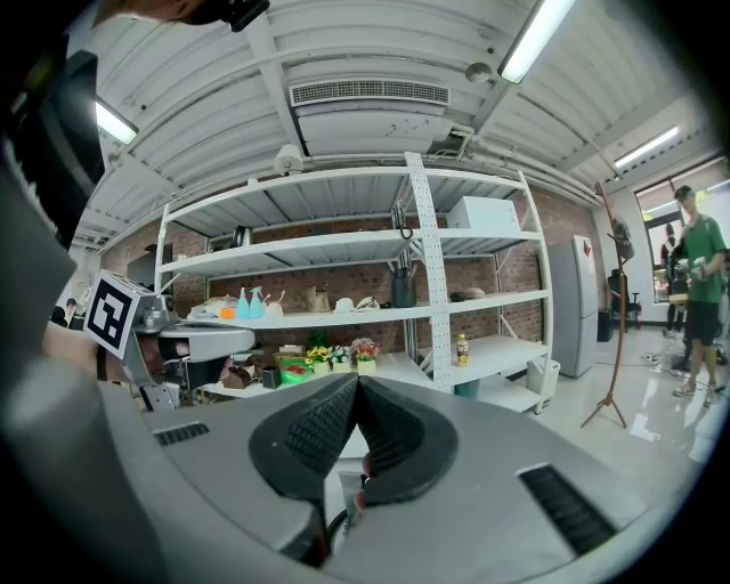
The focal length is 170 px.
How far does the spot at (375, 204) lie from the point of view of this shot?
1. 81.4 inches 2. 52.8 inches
2
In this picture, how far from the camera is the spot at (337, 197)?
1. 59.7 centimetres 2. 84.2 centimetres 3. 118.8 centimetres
3
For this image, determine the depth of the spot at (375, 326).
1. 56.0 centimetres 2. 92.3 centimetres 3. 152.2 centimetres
3
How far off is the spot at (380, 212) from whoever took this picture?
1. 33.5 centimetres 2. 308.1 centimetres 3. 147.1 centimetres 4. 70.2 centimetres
3
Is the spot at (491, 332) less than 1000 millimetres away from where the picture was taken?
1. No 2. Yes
1
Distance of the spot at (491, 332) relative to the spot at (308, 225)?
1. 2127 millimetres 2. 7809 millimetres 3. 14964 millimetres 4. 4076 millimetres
1
